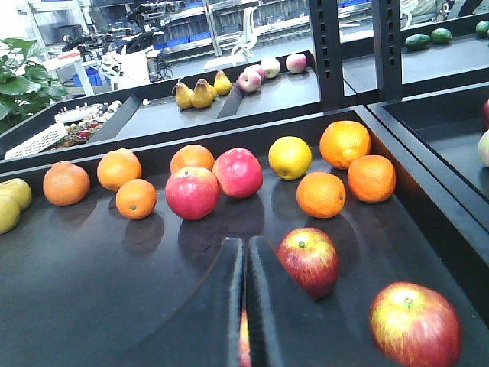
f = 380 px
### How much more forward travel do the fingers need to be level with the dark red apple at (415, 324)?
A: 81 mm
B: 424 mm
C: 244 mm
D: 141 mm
D

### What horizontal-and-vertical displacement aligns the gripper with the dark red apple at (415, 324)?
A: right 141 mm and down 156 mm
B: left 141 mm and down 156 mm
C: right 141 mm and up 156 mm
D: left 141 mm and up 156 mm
A

